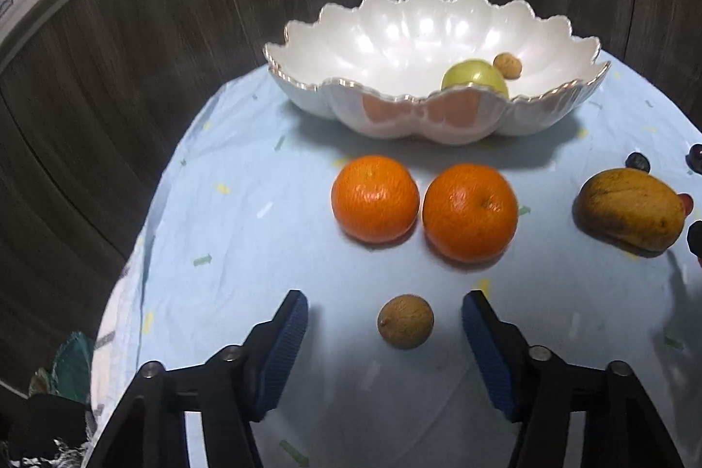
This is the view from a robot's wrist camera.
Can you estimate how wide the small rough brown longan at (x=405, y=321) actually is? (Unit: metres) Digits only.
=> 0.023
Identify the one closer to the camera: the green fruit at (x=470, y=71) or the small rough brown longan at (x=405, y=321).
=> small rough brown longan
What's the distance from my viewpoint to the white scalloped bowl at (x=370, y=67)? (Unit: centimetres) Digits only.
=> 28.3
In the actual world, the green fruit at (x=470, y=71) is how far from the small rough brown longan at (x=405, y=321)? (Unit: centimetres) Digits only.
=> 15.6
